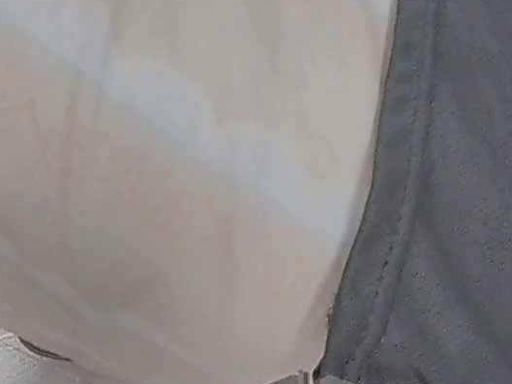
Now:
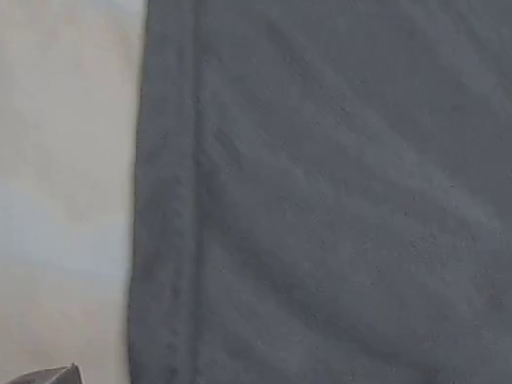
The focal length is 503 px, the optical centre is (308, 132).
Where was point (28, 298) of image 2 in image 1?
[261, 233]
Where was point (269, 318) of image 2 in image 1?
[441, 307]
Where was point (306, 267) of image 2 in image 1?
[477, 273]
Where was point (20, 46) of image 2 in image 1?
[295, 14]
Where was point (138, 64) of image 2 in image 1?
[384, 59]
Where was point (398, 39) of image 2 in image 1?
out of view
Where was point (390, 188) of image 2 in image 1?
out of view
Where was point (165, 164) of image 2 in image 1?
[394, 154]
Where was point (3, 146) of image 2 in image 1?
[271, 98]
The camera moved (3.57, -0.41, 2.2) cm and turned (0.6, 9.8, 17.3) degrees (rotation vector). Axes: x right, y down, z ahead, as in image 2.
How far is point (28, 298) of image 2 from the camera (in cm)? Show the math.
Match in image 1: (261, 233)
Lens distortion: too large to triangulate
Estimated depth ~ 9.6 cm
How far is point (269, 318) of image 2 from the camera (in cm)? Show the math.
Match in image 1: (441, 307)
Lens distortion: too large to triangulate
Estimated depth ~ 11.4 cm
